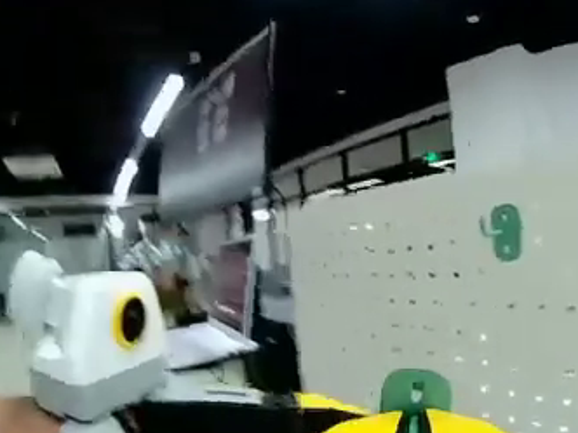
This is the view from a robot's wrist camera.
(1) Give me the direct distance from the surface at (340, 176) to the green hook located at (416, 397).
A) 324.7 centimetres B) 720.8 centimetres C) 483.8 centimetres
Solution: C)
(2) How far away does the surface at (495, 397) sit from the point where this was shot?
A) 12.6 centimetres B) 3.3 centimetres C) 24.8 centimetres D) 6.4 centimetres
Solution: C)
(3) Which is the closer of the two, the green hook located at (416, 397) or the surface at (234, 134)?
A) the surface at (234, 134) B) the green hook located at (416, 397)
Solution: B)
